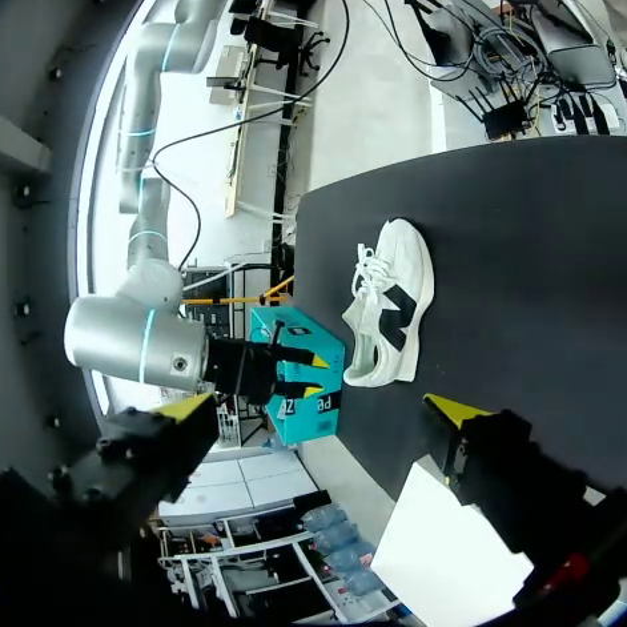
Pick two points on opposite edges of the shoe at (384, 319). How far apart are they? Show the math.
Physical span ≈ 28.0 cm
Endpoints: (369, 386), (407, 221)
Span in the image = √((407 - 369)² + (386 - 221)²) = 169 px
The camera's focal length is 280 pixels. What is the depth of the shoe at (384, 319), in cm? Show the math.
Distance = focal length · physical span / span in the image = 280 · 28.0 / 169 = 46.4 cm
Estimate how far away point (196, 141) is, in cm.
284.8
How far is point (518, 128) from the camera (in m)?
0.696
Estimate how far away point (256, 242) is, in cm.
345.9
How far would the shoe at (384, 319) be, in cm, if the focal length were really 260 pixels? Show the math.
Distance = focal length · physical span / span in the image = 260 · 28.0 / 169 = 43.1 cm
